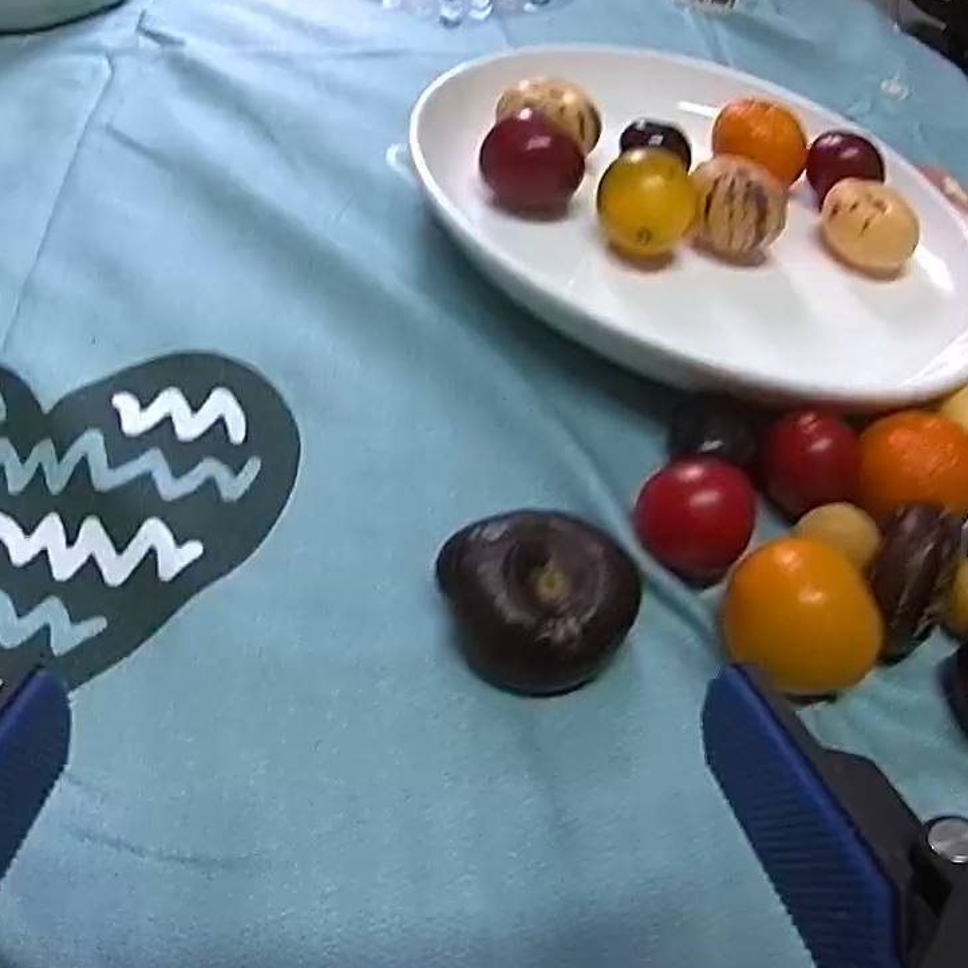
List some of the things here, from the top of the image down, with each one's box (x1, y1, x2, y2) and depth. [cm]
1. yellow fruit: [495, 76, 602, 154], 32.0 cm
2. orange fruit: [712, 98, 809, 187], 32.3 cm
3. yellow fruit: [596, 149, 696, 261], 27.5 cm
4. yellow fruit: [818, 178, 920, 278], 29.1 cm
5. yellow fruit: [794, 502, 881, 573], 19.5 cm
6. brown date fruit: [869, 502, 961, 661], 17.3 cm
7. orange fruit: [722, 536, 884, 696], 17.0 cm

